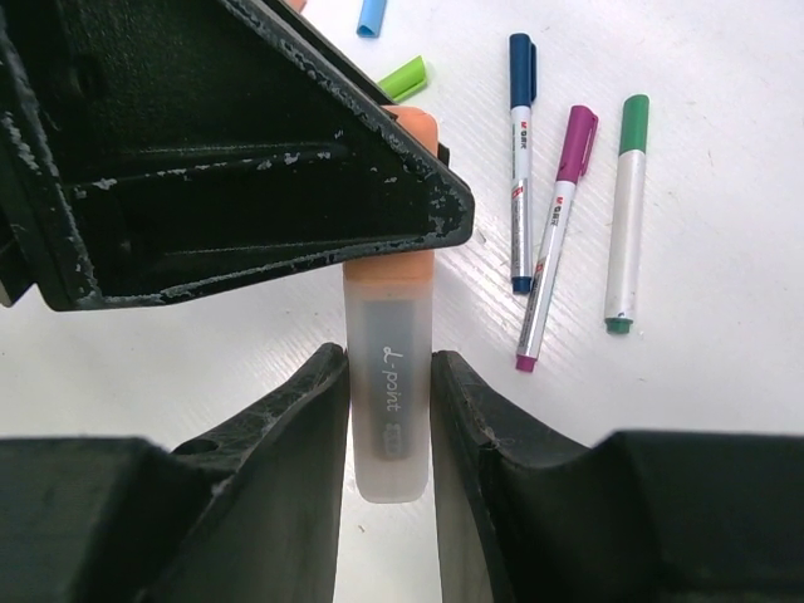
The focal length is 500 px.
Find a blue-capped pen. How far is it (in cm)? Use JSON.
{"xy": [520, 47], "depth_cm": 26.4}
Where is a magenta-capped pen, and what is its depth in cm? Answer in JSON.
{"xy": [582, 126], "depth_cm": 25.2}
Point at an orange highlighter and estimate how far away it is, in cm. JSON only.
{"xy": [390, 288], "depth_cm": 12.3}
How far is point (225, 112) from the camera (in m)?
0.091
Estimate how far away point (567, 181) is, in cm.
25.2
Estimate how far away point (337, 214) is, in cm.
10.5
